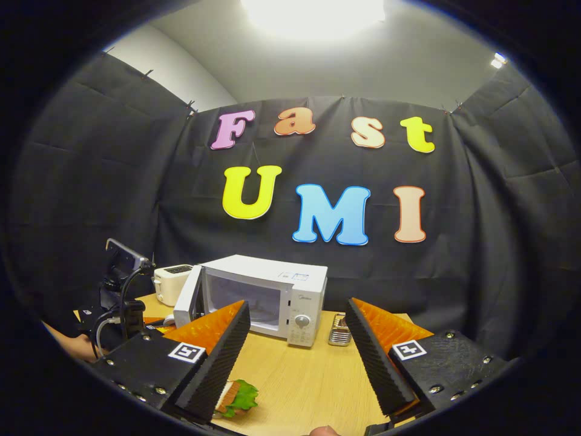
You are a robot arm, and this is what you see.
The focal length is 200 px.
Question: how far is point x=422, y=305 from the microwave at x=271, y=297 in real life
Report lengths in centimetres. Roughly is fine. Spell it out.
Answer: seventy-one centimetres

Question: What's the depth to the microwave at x=271, y=297? Report lengths in centimetres. Roughly is fine. Spell it out.
Answer: fifty-nine centimetres

Question: how far away is point x=422, y=305 from the camera in this shot
Report lengths in centimetres. Roughly is fine. Spell it out.
Answer: sixty-eight centimetres

Question: Point x=240, y=88 is less than 500 centimetres from camera, true? Answer yes or no.
Answer: yes

Question: Give me the range from the camera to point x=407, y=317. Report lengths in centimetres. Roughly is fine. Spell it out.
Answer: sixty-six centimetres

Question: From the camera's viewpoint, is point x=265, y=279 closer in than point x=393, y=131? Answer yes or no.
Answer: yes

